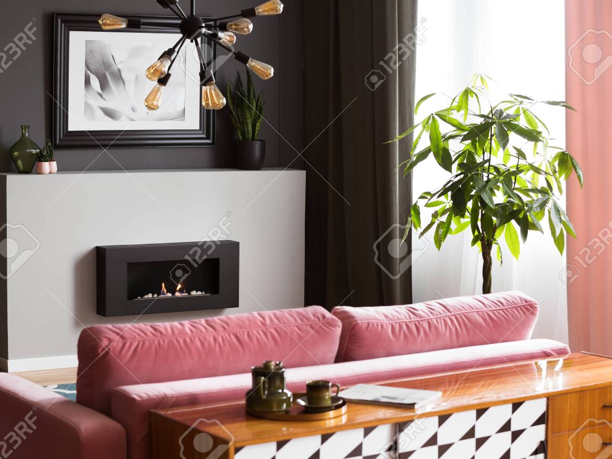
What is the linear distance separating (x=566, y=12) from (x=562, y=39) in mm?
201

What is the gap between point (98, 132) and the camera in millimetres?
5743

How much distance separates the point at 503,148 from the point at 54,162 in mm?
3011

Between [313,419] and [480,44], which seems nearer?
[313,419]

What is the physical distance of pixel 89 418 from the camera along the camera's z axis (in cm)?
210

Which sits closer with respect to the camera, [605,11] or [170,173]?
[605,11]

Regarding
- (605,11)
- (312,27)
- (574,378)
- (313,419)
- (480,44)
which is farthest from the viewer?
(312,27)

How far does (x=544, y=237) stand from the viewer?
4.74 metres

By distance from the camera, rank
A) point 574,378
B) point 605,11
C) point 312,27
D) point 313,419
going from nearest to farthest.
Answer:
point 313,419
point 574,378
point 605,11
point 312,27

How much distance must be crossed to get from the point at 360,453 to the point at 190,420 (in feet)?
1.36

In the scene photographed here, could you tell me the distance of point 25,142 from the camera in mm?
5381

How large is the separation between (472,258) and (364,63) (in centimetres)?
155

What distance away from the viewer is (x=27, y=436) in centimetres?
230

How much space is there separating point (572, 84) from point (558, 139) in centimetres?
36

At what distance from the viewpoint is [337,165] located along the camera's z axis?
6135 mm

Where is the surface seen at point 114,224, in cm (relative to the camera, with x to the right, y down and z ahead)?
(-122, -3, 543)

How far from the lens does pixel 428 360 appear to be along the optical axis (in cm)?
256

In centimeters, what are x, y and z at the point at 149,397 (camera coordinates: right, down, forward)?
(-38, 41, 208)

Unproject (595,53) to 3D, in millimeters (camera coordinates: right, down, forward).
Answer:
(1423, -866, 4199)

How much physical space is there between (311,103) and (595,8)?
8.57 feet

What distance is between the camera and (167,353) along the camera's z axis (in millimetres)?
2236

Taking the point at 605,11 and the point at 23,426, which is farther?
the point at 605,11

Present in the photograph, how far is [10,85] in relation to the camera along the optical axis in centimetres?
550
